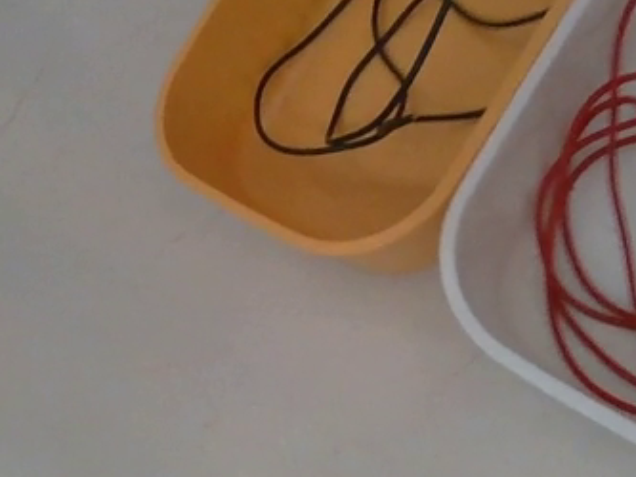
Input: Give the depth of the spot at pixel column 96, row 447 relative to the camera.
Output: It's roughly 39.0 centimetres from the lens.
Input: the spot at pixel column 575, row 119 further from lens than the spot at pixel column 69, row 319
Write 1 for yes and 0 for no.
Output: 0
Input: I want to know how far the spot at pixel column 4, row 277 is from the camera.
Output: 46.6 centimetres or so.
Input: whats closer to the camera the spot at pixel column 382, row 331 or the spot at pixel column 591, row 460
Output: The nearer one is the spot at pixel column 591, row 460.
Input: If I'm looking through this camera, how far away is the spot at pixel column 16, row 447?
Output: 41.3 centimetres from the camera.
